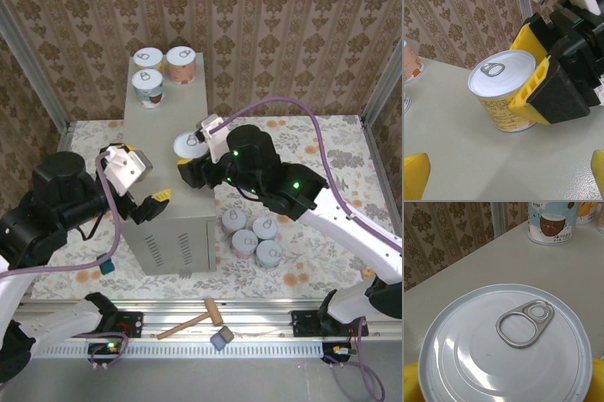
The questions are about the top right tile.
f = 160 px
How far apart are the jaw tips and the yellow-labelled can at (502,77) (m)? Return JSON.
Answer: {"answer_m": 0.092}
